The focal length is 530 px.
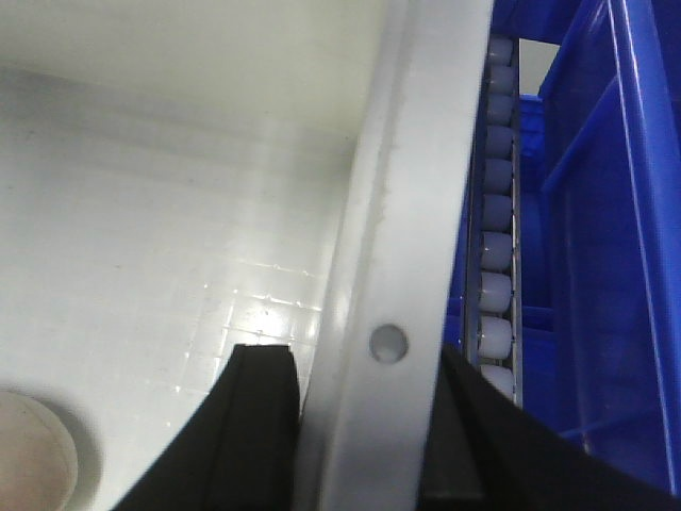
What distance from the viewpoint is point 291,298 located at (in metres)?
0.302

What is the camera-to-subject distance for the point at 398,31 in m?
0.097

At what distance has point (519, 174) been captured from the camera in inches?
17.60

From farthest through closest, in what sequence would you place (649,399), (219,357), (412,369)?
1. (219,357)
2. (649,399)
3. (412,369)

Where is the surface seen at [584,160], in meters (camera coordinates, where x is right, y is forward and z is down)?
(0.167, 0.367, -0.052)

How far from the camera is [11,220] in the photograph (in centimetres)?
31.4

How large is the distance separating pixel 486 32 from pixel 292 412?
0.078m

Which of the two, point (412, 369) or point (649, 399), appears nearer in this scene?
point (412, 369)

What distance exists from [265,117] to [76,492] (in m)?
0.232

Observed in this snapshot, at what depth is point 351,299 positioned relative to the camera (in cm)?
8.3

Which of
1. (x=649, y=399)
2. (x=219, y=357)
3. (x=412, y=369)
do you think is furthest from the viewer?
(x=219, y=357)

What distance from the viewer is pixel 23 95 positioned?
33.5cm

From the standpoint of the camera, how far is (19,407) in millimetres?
261

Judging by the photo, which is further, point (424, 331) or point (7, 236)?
point (7, 236)

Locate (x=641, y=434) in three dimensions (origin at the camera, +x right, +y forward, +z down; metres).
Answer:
(0.131, 0.233, 0.089)

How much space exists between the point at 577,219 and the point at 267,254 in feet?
0.716

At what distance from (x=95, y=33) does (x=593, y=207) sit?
31.1 cm

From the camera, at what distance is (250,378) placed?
0.312 feet

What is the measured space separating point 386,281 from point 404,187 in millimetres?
17

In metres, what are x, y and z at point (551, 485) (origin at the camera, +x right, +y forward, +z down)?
(0.026, 0.066, 0.031)

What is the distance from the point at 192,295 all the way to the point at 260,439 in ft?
0.782

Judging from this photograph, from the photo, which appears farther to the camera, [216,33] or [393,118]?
[216,33]

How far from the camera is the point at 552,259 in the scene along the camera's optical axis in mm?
400
